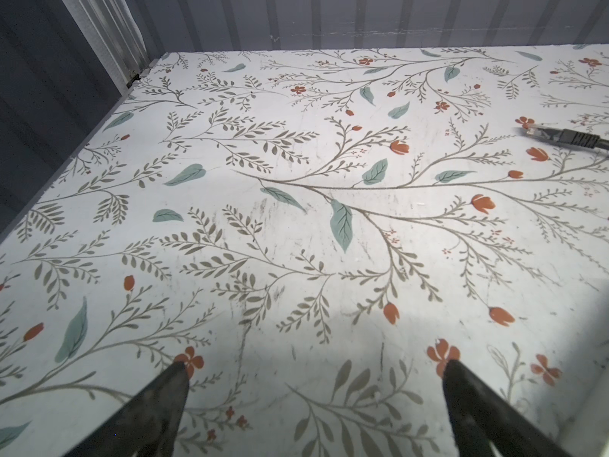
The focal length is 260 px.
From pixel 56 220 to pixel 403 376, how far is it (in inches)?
9.85

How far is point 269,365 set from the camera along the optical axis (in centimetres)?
12.8

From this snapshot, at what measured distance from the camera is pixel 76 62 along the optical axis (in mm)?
318

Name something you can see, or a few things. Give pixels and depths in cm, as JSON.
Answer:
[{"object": "plug", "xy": [542, 132], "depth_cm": 19.4}]

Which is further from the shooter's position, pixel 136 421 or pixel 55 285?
pixel 55 285

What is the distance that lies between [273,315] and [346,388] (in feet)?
0.16

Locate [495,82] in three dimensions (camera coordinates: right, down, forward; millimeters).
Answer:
(194, -139, 253)

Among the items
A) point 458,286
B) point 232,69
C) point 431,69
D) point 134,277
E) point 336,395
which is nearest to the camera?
point 336,395

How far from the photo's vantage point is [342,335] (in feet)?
0.44

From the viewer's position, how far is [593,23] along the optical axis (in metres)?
0.30

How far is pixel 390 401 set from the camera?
0.12m

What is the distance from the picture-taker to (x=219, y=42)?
36.3 centimetres

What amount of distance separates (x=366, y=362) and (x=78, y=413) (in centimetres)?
13.8

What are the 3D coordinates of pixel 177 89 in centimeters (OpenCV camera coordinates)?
(-13.9, -14.3, 28.9)

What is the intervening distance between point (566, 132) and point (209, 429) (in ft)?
0.96

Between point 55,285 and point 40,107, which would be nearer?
point 55,285

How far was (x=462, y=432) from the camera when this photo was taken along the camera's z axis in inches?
3.21

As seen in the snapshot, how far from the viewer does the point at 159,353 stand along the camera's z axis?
0.14 metres
